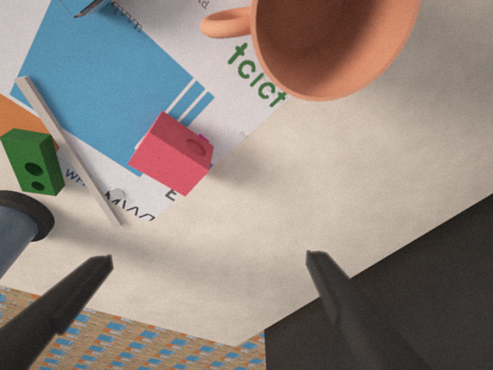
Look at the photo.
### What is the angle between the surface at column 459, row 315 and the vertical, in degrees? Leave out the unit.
0

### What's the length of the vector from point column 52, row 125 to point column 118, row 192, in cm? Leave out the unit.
11.1

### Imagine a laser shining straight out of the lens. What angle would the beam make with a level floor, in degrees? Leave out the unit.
51

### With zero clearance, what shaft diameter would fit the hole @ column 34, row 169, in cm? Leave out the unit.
2.0

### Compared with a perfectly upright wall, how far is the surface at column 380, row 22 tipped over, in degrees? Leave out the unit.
2

